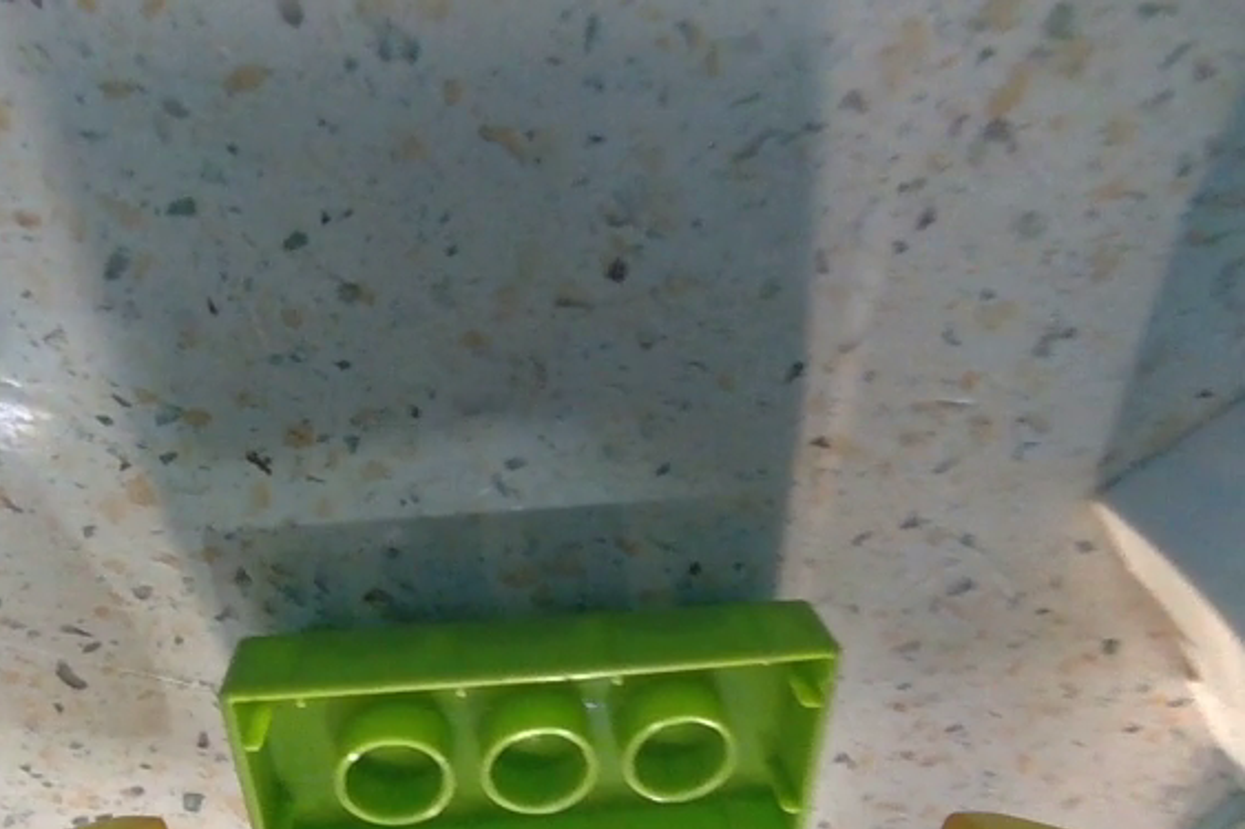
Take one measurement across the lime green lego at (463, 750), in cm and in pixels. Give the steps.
Real span ≈ 6.2 cm
Opposite edges: (239, 771), (825, 718)
Span in pixels = sqrt((825 - 239)^2 + (771 - 718)^2) = 588 px
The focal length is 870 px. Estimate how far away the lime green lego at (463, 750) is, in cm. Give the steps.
Depth = focal length * real span / span in pixels = 870 * 6.2 / 588 = 9.2 cm
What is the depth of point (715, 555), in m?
0.100
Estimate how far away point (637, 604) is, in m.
0.102
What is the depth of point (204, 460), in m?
0.088
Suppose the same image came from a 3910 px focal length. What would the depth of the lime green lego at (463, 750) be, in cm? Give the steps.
Depth = focal length * real span / span in pixels = 3910 * 6.2 / 588 = 41.2 cm
